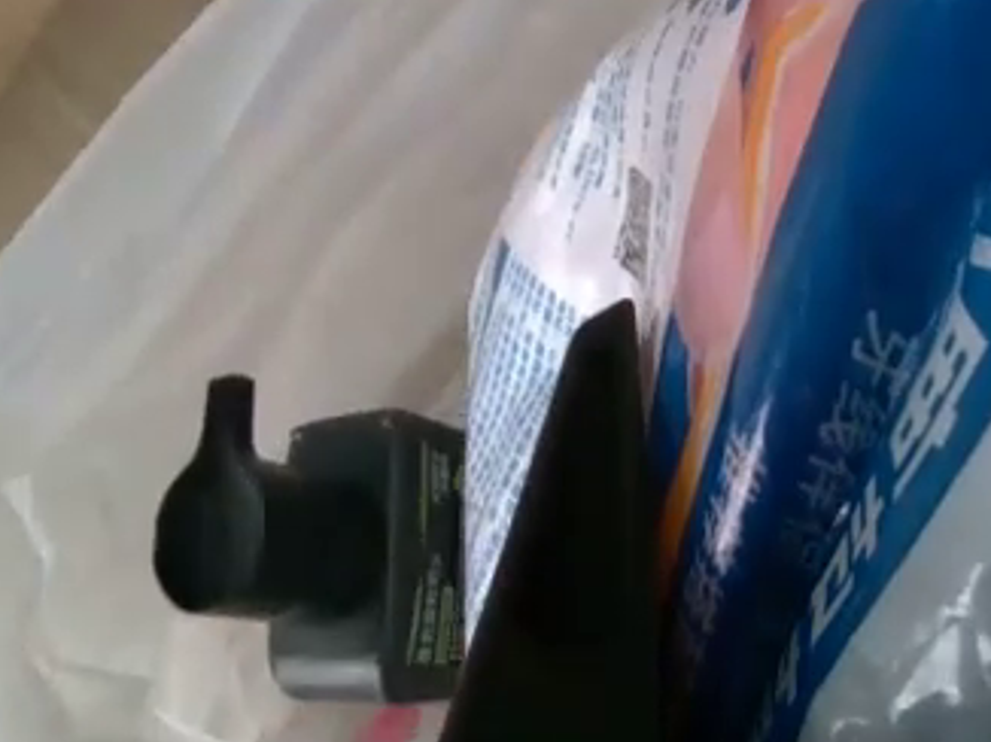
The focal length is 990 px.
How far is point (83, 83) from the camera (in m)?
0.501
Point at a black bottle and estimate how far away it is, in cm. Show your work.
Location: (311, 542)
Edge pixels: (286, 692), (347, 415)
Apparent size = √((347 − 286)² + (692 − 415)²) = 284 px
Real size ≈ 6.0 cm
Distance = focal length × real size ÷ apparent size = 990 × 6.0 ÷ 284 = 20.9 cm
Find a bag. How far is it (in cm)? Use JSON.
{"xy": [256, 232], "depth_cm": 25.1}
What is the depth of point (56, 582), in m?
0.288
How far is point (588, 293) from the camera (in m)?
0.115
